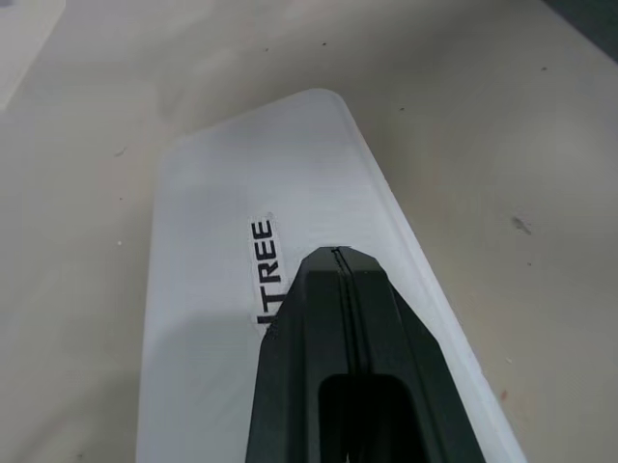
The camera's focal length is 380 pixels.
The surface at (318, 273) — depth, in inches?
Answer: 3
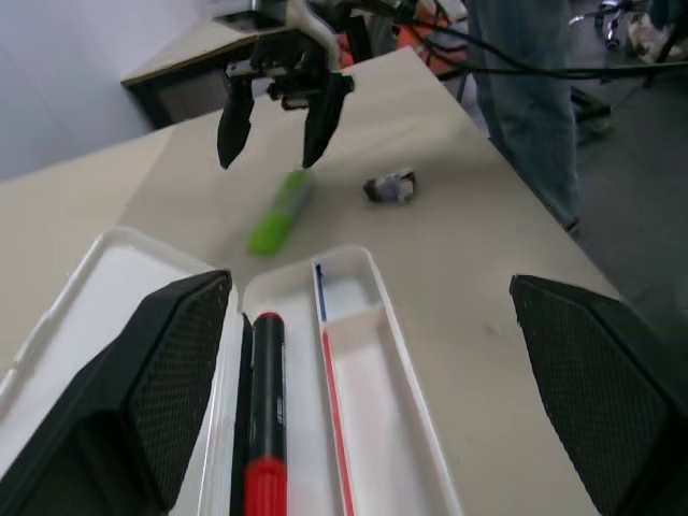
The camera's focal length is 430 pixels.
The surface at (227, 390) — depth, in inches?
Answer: 8
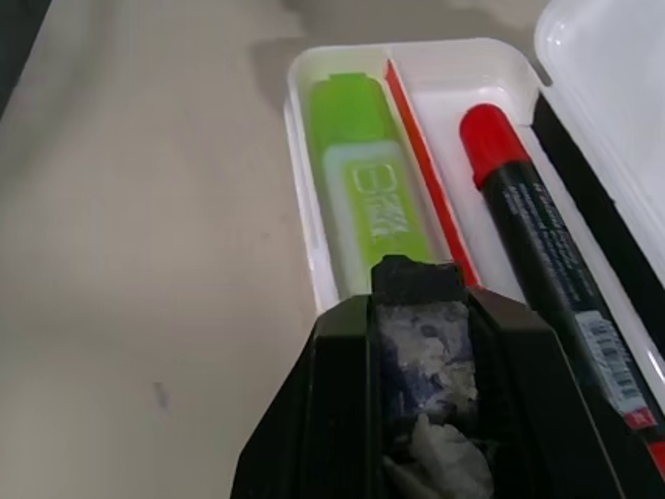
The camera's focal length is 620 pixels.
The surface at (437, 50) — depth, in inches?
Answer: 9
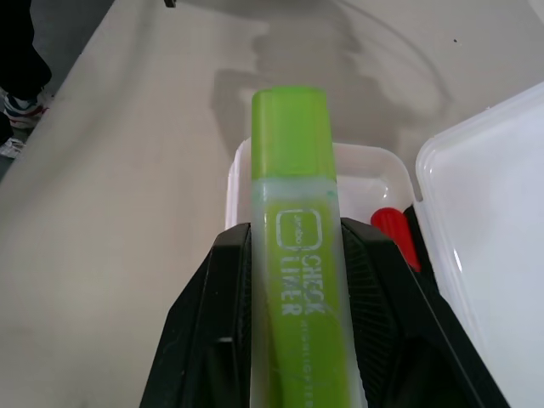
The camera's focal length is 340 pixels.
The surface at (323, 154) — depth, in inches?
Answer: 4
